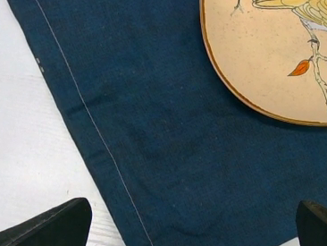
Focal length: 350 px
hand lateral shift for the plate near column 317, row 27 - Right: 101 mm.
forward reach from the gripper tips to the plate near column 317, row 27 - 205 mm.
